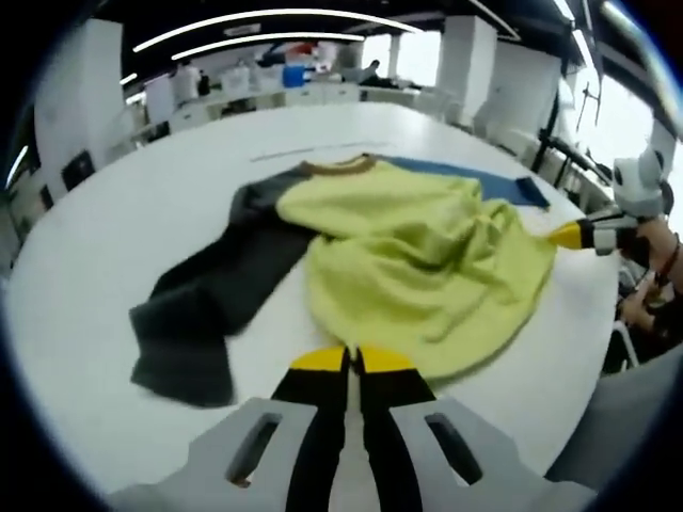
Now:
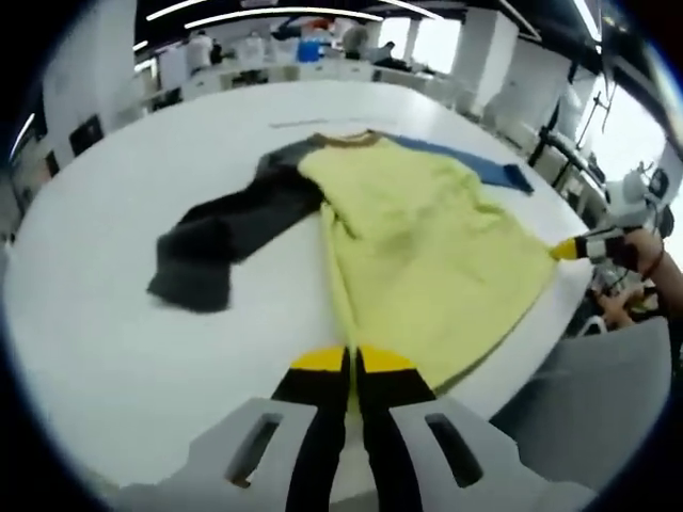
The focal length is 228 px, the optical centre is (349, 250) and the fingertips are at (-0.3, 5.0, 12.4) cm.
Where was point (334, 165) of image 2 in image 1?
[325, 196]
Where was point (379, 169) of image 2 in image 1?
[378, 195]
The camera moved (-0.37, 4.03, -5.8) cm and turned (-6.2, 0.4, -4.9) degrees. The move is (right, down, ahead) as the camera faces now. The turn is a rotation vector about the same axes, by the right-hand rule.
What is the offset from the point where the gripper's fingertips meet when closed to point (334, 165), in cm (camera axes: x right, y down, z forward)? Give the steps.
Match in image 1: (325, 196)
Lens distortion: too large to triangulate
Depth by eye ≈ 26.7 cm
Right of the camera ≈ -1.9 cm
Down from the camera ≈ -10.5 cm
From the fingertips = (right, down, depth) − fingertips = (-1.9, -10.5, 26.7) − (-0.3, 5.0, 12.4) = (-1.6, -15.5, 14.3) cm
Would closing now pinch that exact spot? no
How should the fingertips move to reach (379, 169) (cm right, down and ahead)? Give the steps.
Match in image 1: (378, 195)
Lens distortion: too large to triangulate
Depth by eye ≈ 27.8 cm
Right of the camera ≈ 3.8 cm
Down from the camera ≈ -10.5 cm
From the fingertips = (right, down, depth) − fingertips = (3.8, -10.5, 27.8) − (-0.3, 5.0, 12.4) = (4.1, -15.5, 15.4) cm
Would closing now pinch that exact spot? no
